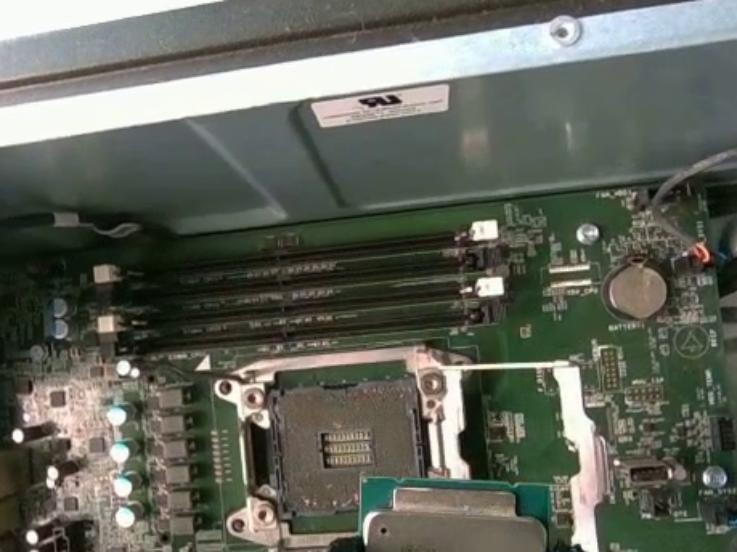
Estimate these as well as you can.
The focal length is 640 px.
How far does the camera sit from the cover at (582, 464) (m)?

0.189 metres

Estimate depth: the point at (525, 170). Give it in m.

0.212 metres

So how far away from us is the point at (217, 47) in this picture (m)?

0.107 metres

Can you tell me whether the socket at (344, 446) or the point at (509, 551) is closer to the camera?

the point at (509, 551)

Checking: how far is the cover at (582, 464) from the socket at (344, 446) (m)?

0.091 metres

